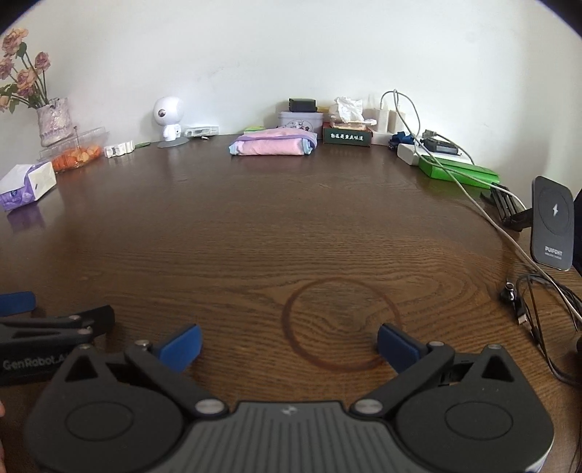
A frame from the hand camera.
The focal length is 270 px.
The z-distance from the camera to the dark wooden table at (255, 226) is 25 cm.
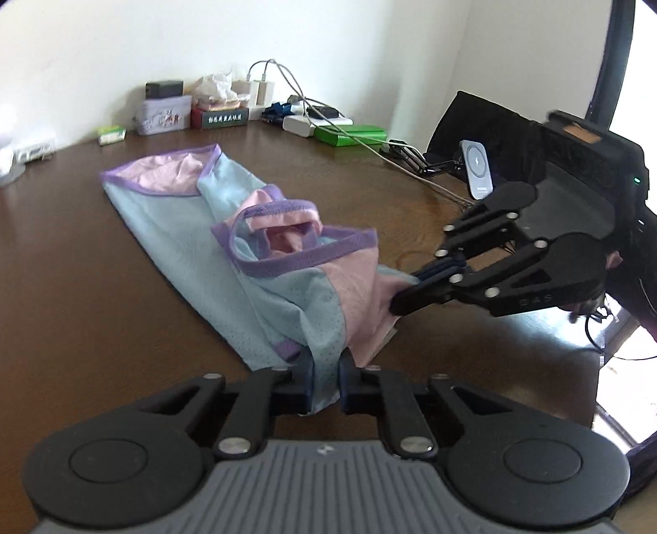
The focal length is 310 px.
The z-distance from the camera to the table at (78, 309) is 16 cm.
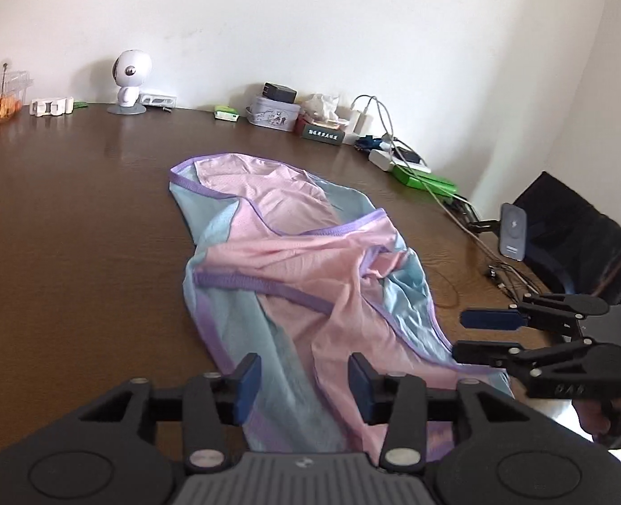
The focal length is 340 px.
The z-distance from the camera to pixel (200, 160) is 45 cm.
